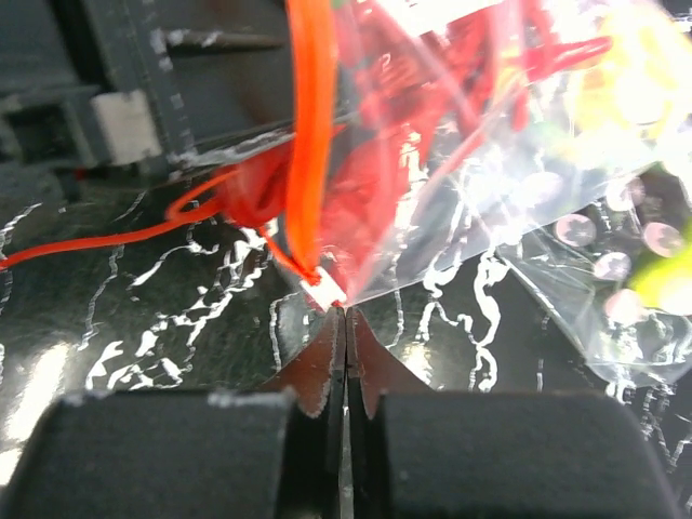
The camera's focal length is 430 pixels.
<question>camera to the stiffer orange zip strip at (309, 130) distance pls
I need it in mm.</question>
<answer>108 millimeters</answer>
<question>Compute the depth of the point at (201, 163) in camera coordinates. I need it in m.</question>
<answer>0.080 meters</answer>
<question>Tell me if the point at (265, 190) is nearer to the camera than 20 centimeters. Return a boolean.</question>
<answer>true</answer>
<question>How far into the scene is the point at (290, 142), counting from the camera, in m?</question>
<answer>0.121 meters</answer>
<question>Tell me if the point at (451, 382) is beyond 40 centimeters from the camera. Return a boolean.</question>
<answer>false</answer>
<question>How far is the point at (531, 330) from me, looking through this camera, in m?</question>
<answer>0.314 meters</answer>
